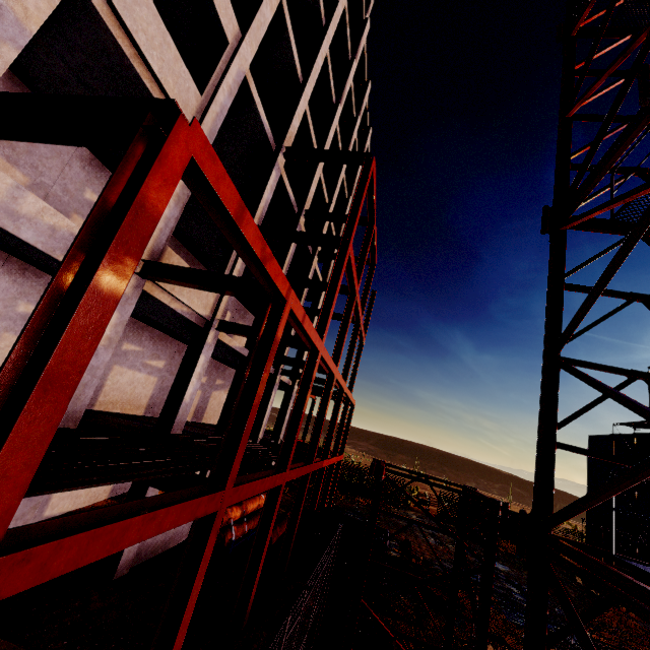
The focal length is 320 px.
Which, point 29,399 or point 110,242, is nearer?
point 29,399

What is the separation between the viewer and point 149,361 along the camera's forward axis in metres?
14.5

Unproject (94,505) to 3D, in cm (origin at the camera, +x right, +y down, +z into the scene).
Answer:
(-920, 721, 1300)

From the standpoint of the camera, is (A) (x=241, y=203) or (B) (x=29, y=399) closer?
(B) (x=29, y=399)

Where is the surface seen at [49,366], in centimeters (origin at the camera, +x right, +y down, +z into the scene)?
(-202, 30, 238)

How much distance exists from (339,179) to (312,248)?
230 inches

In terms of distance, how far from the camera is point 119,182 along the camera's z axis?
9.89 feet

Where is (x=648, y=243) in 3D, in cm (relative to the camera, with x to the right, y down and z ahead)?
(529, -134, 531)

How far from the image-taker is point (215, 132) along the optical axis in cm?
945

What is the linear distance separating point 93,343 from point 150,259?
6.16 m

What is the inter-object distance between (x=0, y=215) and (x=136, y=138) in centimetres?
396

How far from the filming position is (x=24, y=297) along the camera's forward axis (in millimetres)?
9273

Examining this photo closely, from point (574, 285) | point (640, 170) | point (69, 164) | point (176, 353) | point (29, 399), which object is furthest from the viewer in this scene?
point (176, 353)

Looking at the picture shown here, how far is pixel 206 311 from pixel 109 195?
329 inches

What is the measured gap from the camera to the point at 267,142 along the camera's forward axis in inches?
521

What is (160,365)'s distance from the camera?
49.9ft

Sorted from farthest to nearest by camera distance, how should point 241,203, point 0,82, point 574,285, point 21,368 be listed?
1. point 0,82
2. point 574,285
3. point 241,203
4. point 21,368

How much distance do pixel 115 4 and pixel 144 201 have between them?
650 centimetres

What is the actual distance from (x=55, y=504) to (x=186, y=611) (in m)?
9.75

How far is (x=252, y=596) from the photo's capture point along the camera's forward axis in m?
8.59

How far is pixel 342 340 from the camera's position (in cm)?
1482

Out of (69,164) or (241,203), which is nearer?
(241,203)

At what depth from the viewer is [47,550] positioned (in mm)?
2656
